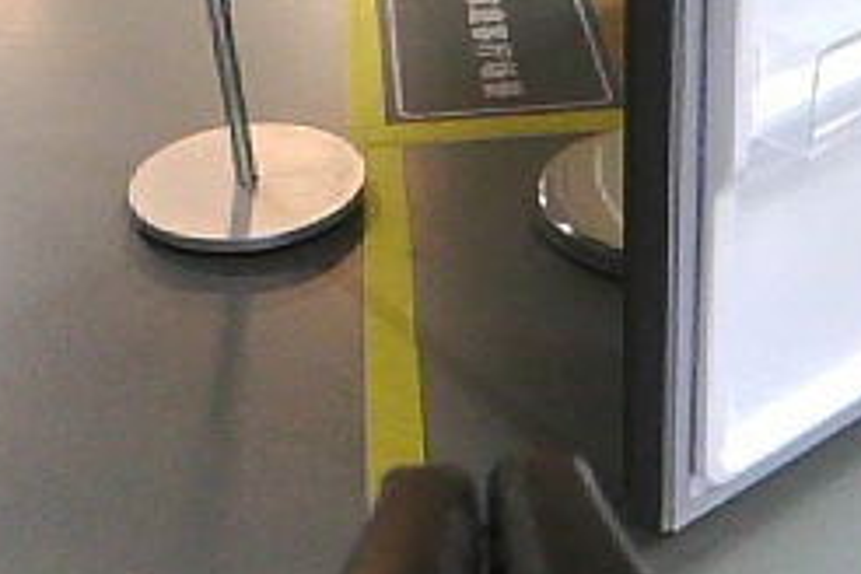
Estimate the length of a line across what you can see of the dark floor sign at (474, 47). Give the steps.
True size ≈ 28.8 cm
Opposite edges: (388, 53), (601, 39)
Size in pixels = √((601 - 388)² + (53 - 39)²) = 213 px
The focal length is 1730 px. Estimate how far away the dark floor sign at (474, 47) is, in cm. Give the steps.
Distance = focal length · true size / size in pixels = 1730 · 28.8 / 213 = 233.9 cm
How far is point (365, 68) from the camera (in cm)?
230.4
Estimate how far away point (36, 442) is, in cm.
161.4
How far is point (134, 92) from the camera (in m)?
2.264
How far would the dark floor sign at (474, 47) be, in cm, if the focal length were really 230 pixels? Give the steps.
Distance = focal length · true size / size in pixels = 230 · 28.8 / 213 = 31.1 cm
